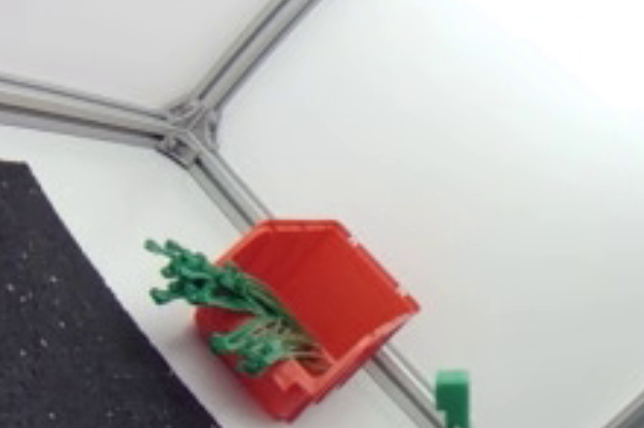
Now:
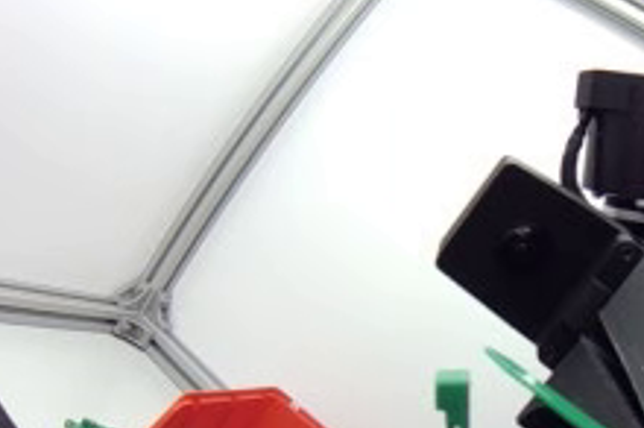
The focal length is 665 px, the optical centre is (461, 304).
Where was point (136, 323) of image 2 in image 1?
[183, 141]
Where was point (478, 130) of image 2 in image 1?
out of view
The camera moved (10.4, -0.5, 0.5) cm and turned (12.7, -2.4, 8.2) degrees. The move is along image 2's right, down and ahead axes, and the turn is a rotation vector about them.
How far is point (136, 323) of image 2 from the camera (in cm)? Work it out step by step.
Same point in image 1: (183, 141)
Lens distortion: too large to triangulate
Depth by eye ~ 86.8 cm
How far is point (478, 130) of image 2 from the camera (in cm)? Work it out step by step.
Same point in image 1: out of view, so can't triangulate
Depth by eye ~ 84.7 cm
